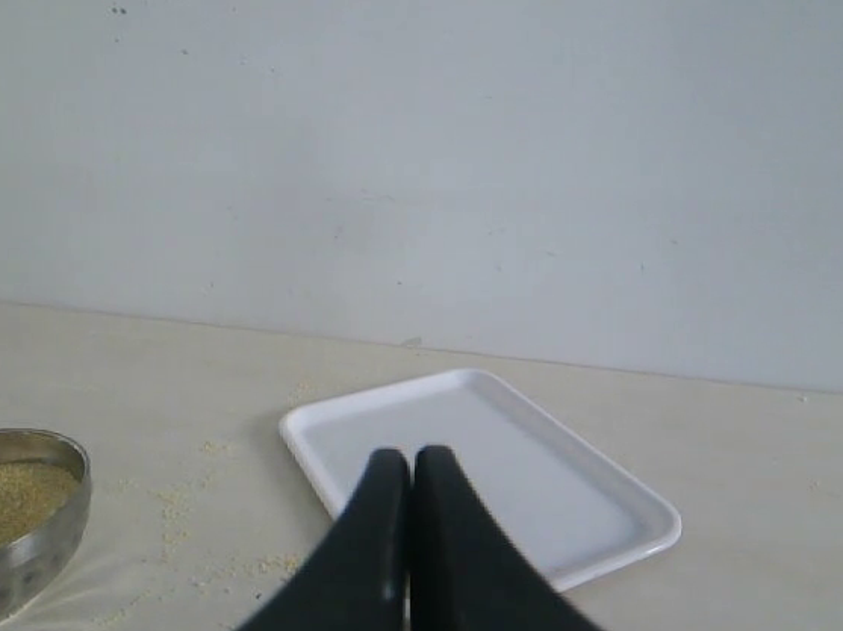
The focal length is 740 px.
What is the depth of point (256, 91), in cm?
66.8
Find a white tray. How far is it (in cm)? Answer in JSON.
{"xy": [575, 513], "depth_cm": 48.6}
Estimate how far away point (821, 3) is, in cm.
52.3
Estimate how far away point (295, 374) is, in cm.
68.5
